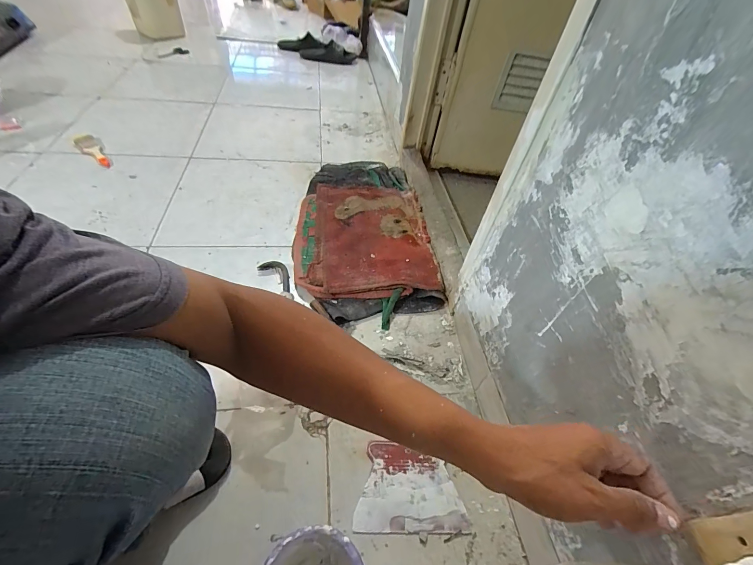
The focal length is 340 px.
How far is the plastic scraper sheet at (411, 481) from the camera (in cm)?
52.8
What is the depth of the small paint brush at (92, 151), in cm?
97.6
